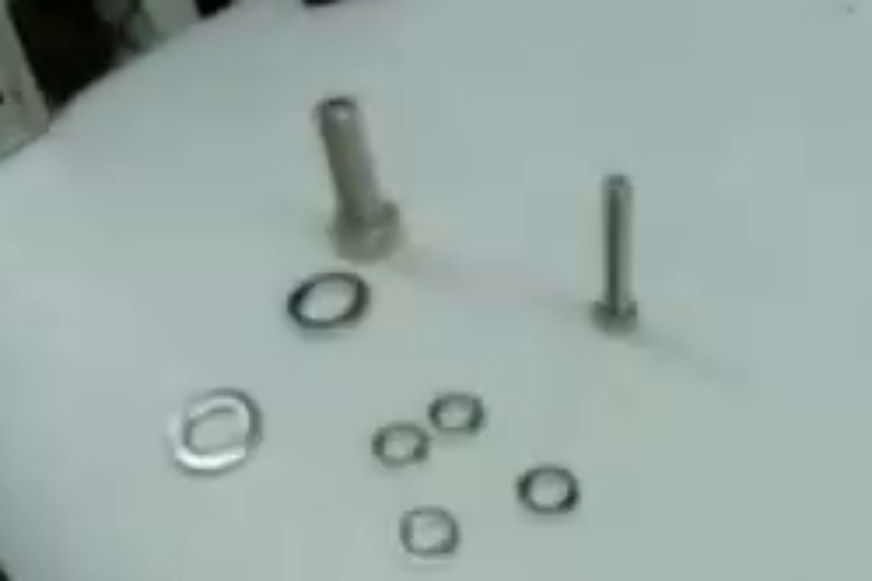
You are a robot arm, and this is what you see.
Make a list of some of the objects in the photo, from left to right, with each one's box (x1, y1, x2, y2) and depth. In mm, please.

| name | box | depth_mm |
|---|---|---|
| metal washer | [168, 388, 263, 476] | 250 |
| metal washer | [287, 270, 371, 332] | 299 |
| metal bolt | [315, 98, 403, 262] | 310 |
| metal washer | [371, 420, 431, 469] | 242 |
| metal washer | [399, 504, 459, 560] | 216 |
| metal washer | [427, 392, 487, 438] | 247 |
| metal washer | [515, 466, 581, 514] | 221 |
| metal bolt | [592, 175, 637, 332] | 263 |

